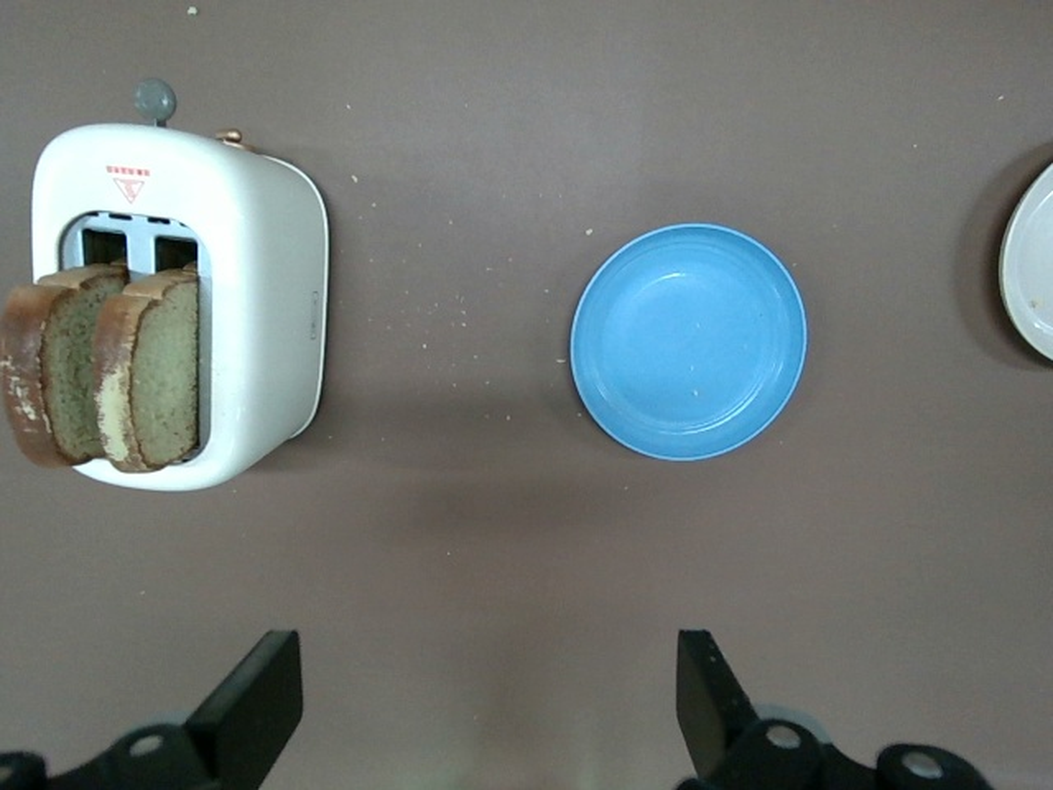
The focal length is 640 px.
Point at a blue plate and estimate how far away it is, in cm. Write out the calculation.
Position in the image: (688, 336)
Edges: (688, 224), (688, 460)
Size in the image = 460 − 224 = 236 px
Actual size ≈ 19.8 cm
Depth = focal length × actual size / size in the image = 640 × 19.8 / 236 = 53.7 cm
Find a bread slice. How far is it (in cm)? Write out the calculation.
Position in the image: (50, 316)
Edges: (39, 463), (68, 270)
Size in the image = √((68 − 39)² + (463 − 270)²) = 195 px
Actual size ≈ 10.5 cm
Depth = focal length × actual size / size in the image = 640 × 10.5 / 195 = 34.5 cm
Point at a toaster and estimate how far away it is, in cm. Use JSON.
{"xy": [158, 198], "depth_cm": 36.3}
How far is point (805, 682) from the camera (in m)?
0.630
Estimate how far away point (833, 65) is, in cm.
50.7
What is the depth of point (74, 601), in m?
0.592
